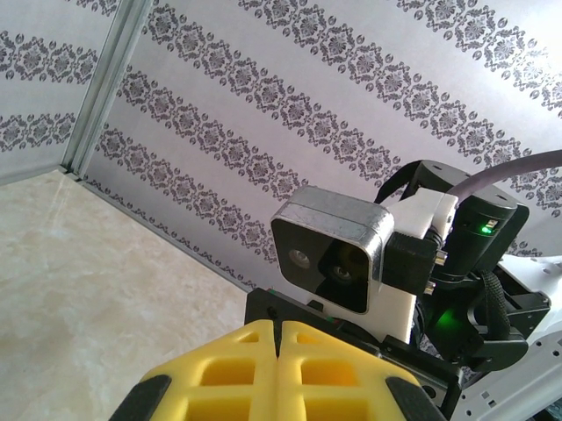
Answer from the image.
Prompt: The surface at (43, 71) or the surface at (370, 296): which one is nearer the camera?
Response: The surface at (370, 296).

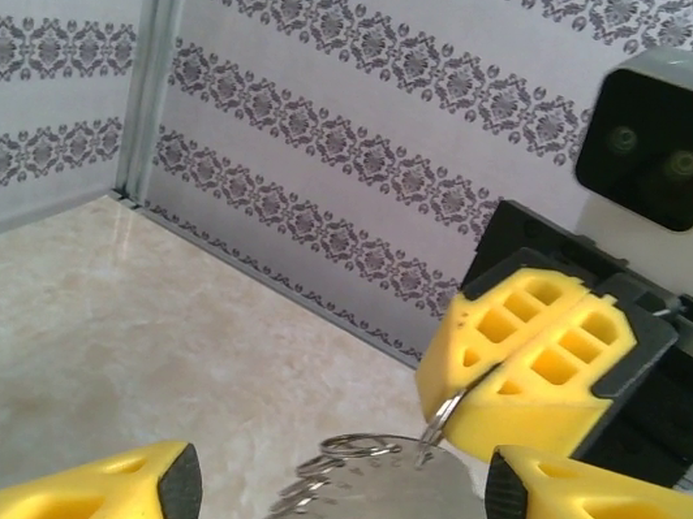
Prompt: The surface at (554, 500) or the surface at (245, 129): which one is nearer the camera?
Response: The surface at (554, 500).

